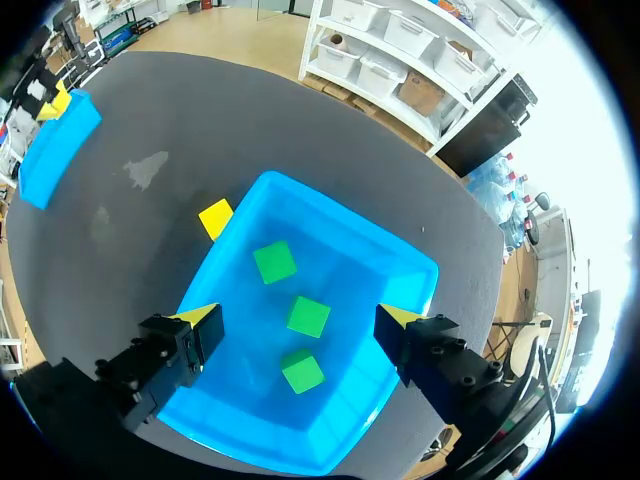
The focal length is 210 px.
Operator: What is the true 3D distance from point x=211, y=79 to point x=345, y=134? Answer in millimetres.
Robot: 255
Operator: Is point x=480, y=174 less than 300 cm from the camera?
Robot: yes
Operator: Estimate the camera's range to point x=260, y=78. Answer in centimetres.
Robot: 27.7
